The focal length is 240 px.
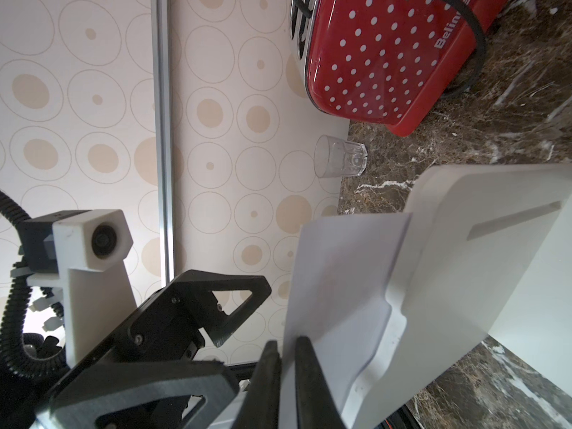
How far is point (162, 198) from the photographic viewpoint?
554 millimetres

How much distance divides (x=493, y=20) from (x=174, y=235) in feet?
2.15

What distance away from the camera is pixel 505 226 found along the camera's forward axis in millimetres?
135

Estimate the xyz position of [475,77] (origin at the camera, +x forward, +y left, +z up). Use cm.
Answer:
(26.4, -21.0, 14.2)

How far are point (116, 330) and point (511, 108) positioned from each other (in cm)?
39.4

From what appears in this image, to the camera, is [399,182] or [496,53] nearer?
[496,53]

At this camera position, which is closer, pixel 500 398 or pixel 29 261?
pixel 29 261

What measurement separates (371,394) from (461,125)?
1.005 ft

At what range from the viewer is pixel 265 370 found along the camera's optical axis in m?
0.07

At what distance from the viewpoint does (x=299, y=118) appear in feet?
1.99

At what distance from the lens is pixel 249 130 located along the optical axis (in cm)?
58.6

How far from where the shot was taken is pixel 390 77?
290 mm

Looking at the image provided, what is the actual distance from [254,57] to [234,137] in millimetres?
172

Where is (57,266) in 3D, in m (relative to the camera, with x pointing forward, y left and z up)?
(0.142, 0.135, -0.028)

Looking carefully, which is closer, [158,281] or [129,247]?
[129,247]

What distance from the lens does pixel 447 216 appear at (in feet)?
0.31

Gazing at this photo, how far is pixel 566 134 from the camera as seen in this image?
0.667 ft

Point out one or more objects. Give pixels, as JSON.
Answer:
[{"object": "clear glass", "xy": [341, 159]}]
